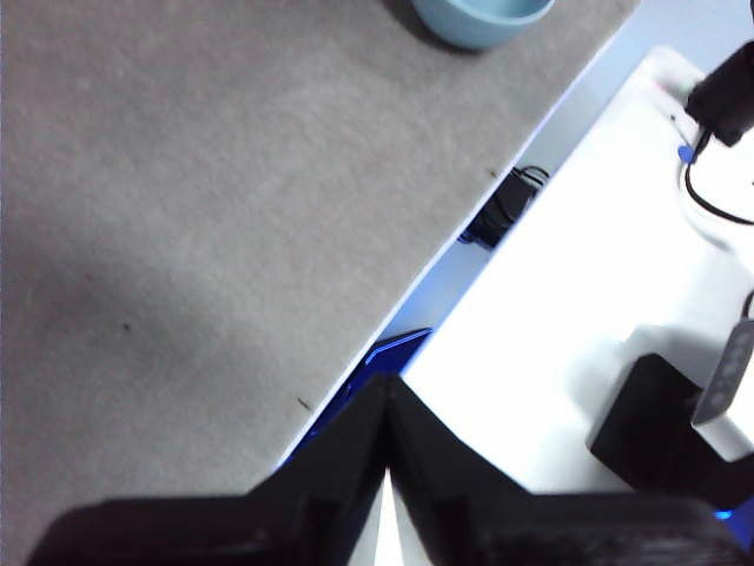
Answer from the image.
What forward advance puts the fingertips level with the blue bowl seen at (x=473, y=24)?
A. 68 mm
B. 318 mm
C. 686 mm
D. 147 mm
B
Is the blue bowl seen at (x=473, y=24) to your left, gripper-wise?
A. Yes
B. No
B
